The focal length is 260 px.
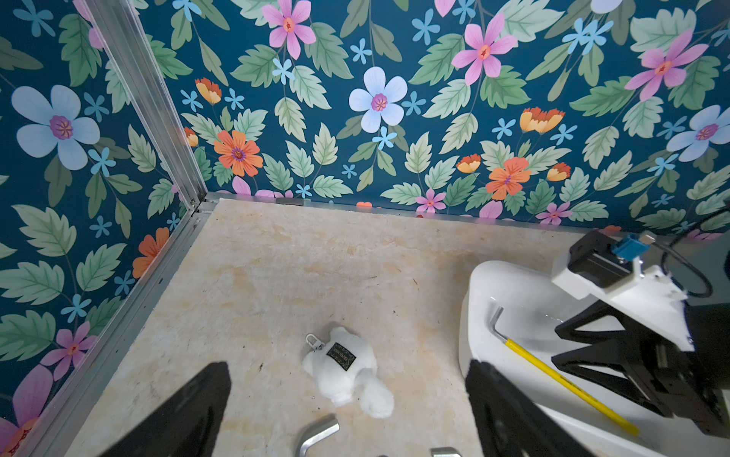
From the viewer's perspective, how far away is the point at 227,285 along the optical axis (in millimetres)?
376

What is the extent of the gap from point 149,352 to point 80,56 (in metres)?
0.351

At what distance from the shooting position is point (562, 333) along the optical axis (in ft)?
0.915

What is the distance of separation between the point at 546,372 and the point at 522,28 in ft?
1.291

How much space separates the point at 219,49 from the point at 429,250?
0.428 metres

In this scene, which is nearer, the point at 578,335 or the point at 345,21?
the point at 578,335

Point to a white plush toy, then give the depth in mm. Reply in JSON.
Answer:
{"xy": [340, 381], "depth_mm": 265}

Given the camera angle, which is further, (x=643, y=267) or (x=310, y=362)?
(x=310, y=362)

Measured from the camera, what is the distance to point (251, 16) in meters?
0.333

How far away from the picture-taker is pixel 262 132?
1.434 ft

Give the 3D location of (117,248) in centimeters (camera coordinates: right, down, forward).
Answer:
(-35.4, 2.6, 38.0)

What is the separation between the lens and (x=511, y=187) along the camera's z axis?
468 mm

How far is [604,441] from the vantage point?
0.214 meters

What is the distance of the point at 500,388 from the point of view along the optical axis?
8.0 centimetres

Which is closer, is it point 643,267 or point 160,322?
point 643,267

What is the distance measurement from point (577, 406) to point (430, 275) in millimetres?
215

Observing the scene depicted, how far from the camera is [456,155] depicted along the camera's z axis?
0.436 meters

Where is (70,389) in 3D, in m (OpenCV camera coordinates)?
(-0.349, 0.184, 0.313)
